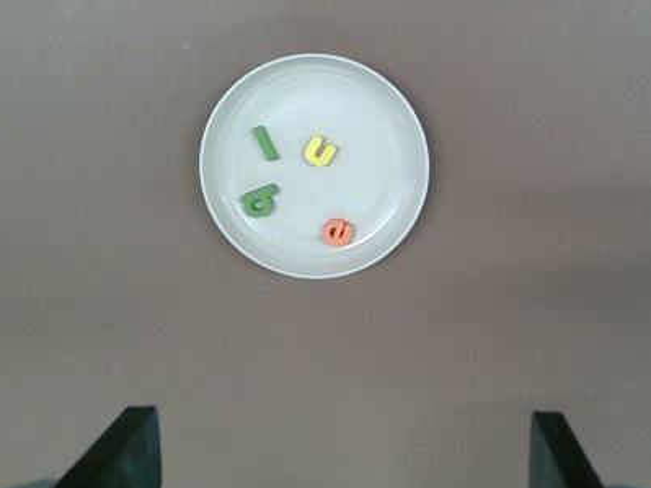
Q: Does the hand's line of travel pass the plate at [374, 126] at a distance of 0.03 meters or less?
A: No.
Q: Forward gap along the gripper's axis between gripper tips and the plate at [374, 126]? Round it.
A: Approx. 41 centimeters.
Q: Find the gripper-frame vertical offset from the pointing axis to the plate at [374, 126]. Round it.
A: 7 centimeters up.
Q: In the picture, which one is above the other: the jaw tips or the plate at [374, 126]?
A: The plate at [374, 126].
